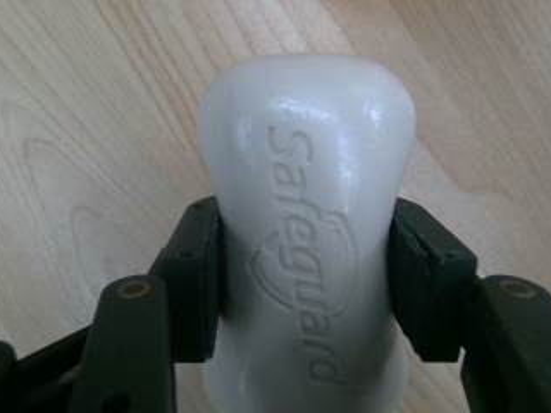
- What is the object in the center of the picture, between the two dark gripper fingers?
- A white bar of soap
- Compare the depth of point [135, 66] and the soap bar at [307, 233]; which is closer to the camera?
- the soap bar at [307, 233]
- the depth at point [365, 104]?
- Roughly 69mm.
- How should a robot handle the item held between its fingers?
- Grip it gently but firmly at its narrow middle, since its smooth surface could slip.
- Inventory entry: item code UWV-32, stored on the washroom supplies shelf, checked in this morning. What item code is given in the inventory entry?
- UWV-32
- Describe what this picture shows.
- A black two-fingered gripper holds a white Safeguard soap bar by its narrow middle above a light wood-grain surface.
